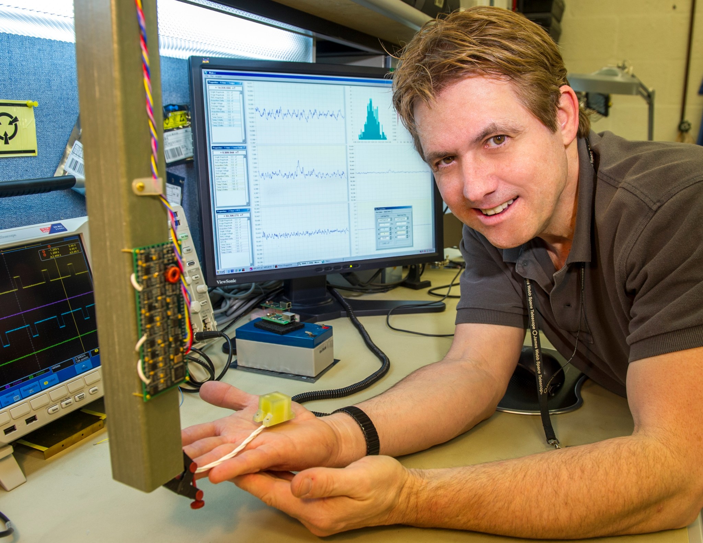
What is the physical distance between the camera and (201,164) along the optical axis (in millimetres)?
1078

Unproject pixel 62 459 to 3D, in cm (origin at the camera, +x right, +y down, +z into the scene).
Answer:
(-39, 25, 69)

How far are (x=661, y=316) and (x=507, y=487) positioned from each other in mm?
282

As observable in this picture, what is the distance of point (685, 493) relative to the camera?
0.57 meters

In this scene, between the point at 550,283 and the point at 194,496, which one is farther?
the point at 550,283

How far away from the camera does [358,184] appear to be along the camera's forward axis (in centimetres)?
125

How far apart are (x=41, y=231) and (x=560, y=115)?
2.71ft

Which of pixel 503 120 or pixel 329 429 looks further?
pixel 503 120

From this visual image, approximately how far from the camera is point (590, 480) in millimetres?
574

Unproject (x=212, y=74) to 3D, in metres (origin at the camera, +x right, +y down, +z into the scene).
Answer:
(-0.29, -0.41, 1.08)

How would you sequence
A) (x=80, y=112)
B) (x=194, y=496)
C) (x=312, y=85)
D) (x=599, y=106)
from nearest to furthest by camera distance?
(x=80, y=112) → (x=194, y=496) → (x=312, y=85) → (x=599, y=106)

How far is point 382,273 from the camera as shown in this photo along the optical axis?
1563mm

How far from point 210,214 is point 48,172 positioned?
303 mm

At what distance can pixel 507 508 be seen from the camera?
1.83 ft

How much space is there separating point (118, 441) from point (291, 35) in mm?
1320

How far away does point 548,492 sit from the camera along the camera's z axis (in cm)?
57

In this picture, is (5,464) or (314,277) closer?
(5,464)

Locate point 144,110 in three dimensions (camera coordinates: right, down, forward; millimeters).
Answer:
(-164, -127, 409)

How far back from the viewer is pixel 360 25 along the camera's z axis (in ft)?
4.63

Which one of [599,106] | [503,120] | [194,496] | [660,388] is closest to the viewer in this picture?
[194,496]

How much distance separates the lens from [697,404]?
0.58m

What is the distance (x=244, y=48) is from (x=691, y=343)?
4.10 ft

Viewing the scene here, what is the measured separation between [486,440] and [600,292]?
300 millimetres
